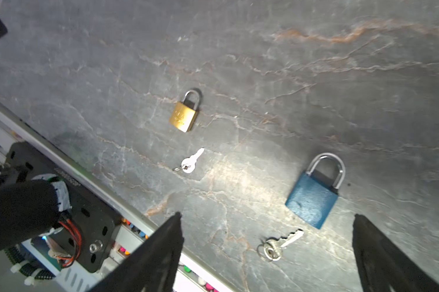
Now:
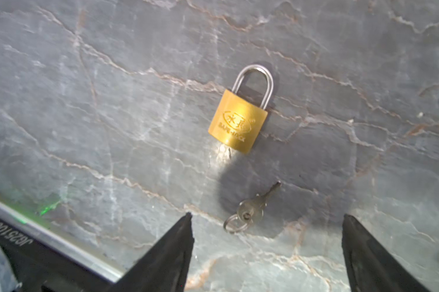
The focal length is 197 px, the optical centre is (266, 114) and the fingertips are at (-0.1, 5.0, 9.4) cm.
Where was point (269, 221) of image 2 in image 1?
[197, 171]
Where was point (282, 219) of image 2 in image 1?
[204, 170]
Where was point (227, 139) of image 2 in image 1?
[177, 126]
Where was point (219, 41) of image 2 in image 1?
[179, 79]
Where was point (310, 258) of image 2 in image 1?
[217, 192]
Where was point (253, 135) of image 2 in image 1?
[189, 123]
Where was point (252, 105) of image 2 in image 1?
[189, 108]
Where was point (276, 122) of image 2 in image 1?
[202, 117]
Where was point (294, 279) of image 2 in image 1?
[209, 205]
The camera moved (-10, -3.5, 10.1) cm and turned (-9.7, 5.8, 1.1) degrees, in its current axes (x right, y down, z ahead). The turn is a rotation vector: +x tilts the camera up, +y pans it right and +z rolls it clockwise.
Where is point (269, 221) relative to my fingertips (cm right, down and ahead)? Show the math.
Match in image 1: (197, 171)
Lens distortion: small
Corrected for the turn = (197, 171) rotated by (9.7, -5.8, -1.1) degrees = (177, 139)
Disparity in x = 177 − 269 = -92 px
Pixels from centre = 177 − 266 = -89 px
Depth = (focal length × move right − pixels from centre × move ahead) ÷ disparity = (197 × (-10) − (-89) × 10.1) ÷ (-92) = (-1970 − (-898.9)) ÷ (-92) = -1071.1 ÷ (-92) = 11.6 cm
Right of the camera ≈ 0.2 cm
Down from the camera ≈ 6.0 cm
Offset = (right, down, depth) − fingertips = (0.2, 6.0, 11.6) − (-0.1, 5.0, 9.4) = (0.3, 1.0, 2.2) cm
If I closed now, would that point be between the fingertips? no
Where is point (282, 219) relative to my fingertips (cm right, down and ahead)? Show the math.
Match in image 1: (204, 170)
Lens distortion: small
Corrected for the turn = (204, 170) rotated by (9.7, -5.8, -1.1) degrees = (185, 138)
Disparity in x = 185 − 282 = -97 px
Pixels from centre = 185 − 266 = -81 px
Depth = (focal length × move right − pixels from centre × move ahead) ÷ disparity = (197 × (-10) − (-81) × 10.1) ÷ (-97) = (-1970 − (-818.1)) ÷ (-97) = -1151.9 ÷ (-97) = 11.9 cm
Right of the camera ≈ 1.0 cm
Down from the camera ≈ 6.0 cm
Offset = (right, down, depth) − fingertips = (1.0, 6.0, 11.9) − (-0.1, 5.0, 9.4) = (1.1, 1.0, 2.5) cm
If I closed now, would that point be between the fingertips? no
